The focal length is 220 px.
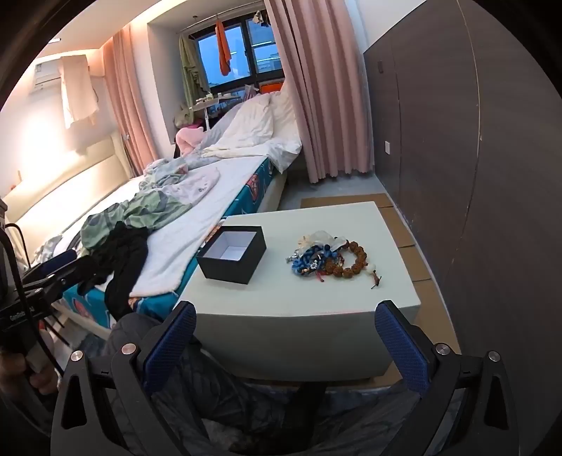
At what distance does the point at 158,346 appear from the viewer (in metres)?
0.066

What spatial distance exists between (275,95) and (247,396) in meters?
2.318

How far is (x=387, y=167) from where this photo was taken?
145.7cm

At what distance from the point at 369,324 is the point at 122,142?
9.668 feet

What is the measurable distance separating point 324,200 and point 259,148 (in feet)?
2.044

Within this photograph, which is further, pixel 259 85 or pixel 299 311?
pixel 259 85

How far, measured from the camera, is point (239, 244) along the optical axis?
50.7cm

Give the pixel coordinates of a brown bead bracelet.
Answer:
[351,263]

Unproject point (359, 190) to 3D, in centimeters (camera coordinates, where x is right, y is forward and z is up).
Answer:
(61.7, 167.0, 41.8)

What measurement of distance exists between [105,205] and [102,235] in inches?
52.55

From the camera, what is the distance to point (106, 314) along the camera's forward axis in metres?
0.476

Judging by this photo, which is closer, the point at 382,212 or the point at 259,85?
the point at 382,212

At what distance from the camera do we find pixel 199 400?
0.318 m

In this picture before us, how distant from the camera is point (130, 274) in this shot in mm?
465

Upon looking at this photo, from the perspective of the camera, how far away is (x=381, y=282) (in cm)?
34.2

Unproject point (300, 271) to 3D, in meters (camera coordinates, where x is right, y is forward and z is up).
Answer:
(0.030, 0.394, -0.056)

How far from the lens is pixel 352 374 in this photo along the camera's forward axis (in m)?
0.460

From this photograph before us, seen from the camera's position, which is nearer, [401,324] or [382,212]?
[401,324]
